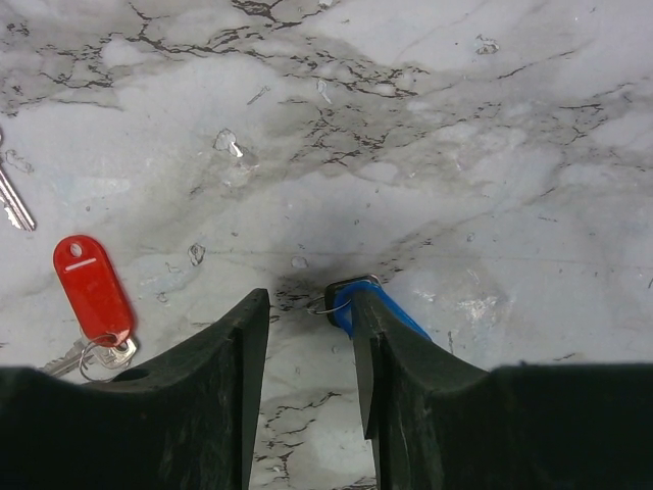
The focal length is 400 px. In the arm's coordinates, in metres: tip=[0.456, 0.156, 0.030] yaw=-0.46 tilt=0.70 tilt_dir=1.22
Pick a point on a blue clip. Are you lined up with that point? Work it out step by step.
Blue clip: at (343, 301)
Where the gripper would land if it went straight down: (313, 287)
Gap right in the image ≈ 0.013 m
Gap up in the image ≈ -0.006 m
Image right, in the arm's axes = (cos(yaw), sin(yaw)) = (cos(-0.46), sin(-0.46)) = (0.896, -0.444)
Image up, in the arm's axes = (-sin(yaw), cos(yaw)) = (0.444, 0.896)
Move = gap right × image right + gap up × image up = 0.013 × (0.896, -0.444) + (-0.006) × (0.444, 0.896) = (0.009, -0.011) m
New position = tip + move = (0.456, 0.156) + (0.009, -0.011) = (0.465, 0.145) m
Distance to move = √(0.009² + (-0.011)²) = 0.014 m
Lined up (within 0.02 m)? 0.014 < 0.02, so yes
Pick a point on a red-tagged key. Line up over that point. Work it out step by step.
Red-tagged key: at (85, 271)
Where the gripper would land if it went straight down: (313, 287)
Gap right in the image ≈ -0.093 m
Gap up in the image ≈ 0.006 m
Image right, in the arm's axes = (cos(yaw), sin(yaw)) = (cos(-0.46), sin(-0.46)) = (0.896, -0.444)
Image up, in the arm's axes = (-sin(yaw), cos(yaw)) = (0.444, 0.896)
Move = gap right × image right + gap up × image up = -0.093 × (0.896, -0.444) + 0.006 × (0.444, 0.896) = (-0.081, 0.047) m
New position = tip + move = (0.456, 0.156) + (-0.081, 0.047) = (0.375, 0.203) m
Distance to move = √((-0.081)² + 0.047²) = 0.094 m
Already lined up (within 0.02 m)? 0.094 ≥ 0.02, so no
